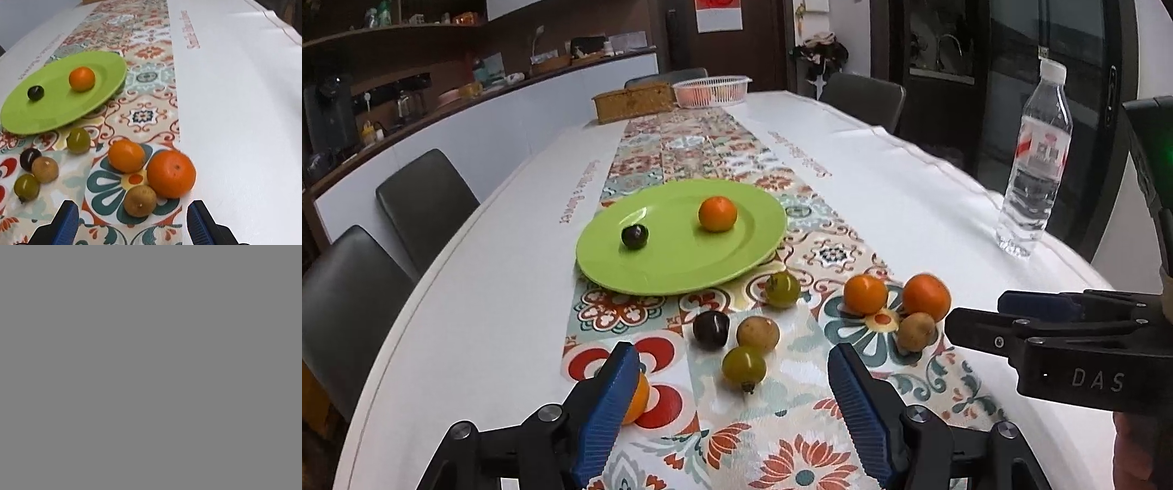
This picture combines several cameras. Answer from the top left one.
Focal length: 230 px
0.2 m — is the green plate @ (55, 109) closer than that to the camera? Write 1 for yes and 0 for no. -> 0
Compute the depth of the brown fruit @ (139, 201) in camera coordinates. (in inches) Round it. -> about 7 in
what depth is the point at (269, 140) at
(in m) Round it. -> about 0.22 m
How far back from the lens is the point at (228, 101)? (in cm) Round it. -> about 28 cm
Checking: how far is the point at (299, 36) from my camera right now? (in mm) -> about 402 mm
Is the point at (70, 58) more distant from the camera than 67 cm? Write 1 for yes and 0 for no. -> 0
